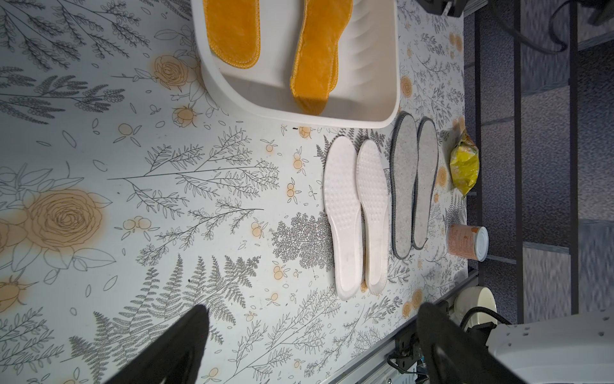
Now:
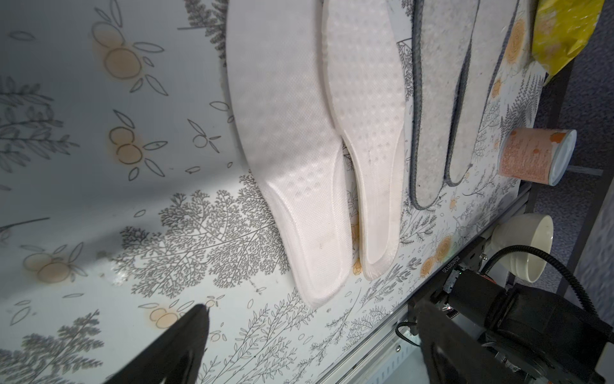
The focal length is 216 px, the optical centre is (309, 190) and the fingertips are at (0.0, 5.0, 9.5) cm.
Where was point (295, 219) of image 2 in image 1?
[337, 239]
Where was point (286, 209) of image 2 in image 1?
[335, 232]
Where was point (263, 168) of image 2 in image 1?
[330, 209]
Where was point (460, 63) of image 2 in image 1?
[412, 181]
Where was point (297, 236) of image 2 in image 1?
[338, 249]
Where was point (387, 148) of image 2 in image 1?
[380, 215]
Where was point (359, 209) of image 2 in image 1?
[366, 246]
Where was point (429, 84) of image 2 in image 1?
[399, 189]
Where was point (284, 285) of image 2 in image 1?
[326, 279]
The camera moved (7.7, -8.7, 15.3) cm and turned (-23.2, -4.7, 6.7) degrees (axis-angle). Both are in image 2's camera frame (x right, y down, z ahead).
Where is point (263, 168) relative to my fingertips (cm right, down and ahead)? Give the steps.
Match in image 1: (330, 209)
Lens distortion: small
Corrected for the turn = (330, 209) rotated by (23.2, 4.7, -6.7) degrees = (347, 115)
Parallax in x = 347 - 263 = 84 px
Pixels from centre = 347 - 309 = 38 px
Depth = (focal length × move right - pixels from centre × move ahead) / parallax = (216 × 7.7 - 38 × 15.3) / 84 = (1663.2 - 581.4) / 84 = 1081.8 / 84 = 12.9 cm
Right of the camera = (x - centre x) × depth / focal length = (263 - 309) × 12.9 / 216 = -2.7 cm
Down from the camera = (y - centre y) × depth / focal length = (168 - 190) × 12.9 / 216 = -1.3 cm
From the fingertips = (right, down, depth) - fingertips = (-2.7, -1.3, 12.9) - (0.0, 5.0, 9.5) = (-2.7, -6.3, 3.4) cm
If I closed now, would that point be between the fingertips? no
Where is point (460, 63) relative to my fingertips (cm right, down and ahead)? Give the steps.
Match in image 1: (412, 181)
Lens distortion: small
Corrected for the turn = (412, 181) rotated by (23.2, 4.7, -6.7) degrees = (442, 68)
Parallax in x = 442 - 460 = -18 px
Pixels from centre = 442 - 309 = 133 px
Depth = (focal length × move right - pixels from centre × move ahead) / parallax = (216 × 7.7 - 133 × 15.3) / (-18) = (1663.2 - 2034.9) / (-18) = -371.7 / (-18) = 20.6 cm
Right of the camera ≈ 14.3 cm
Down from the camera ≈ -11.4 cm
From the fingertips = (right, down, depth) - fingertips = (14.3, -11.4, 20.6) - (0.0, 5.0, 9.5) = (14.3, -16.4, 11.1) cm
If I closed now, would that point be between the fingertips? no
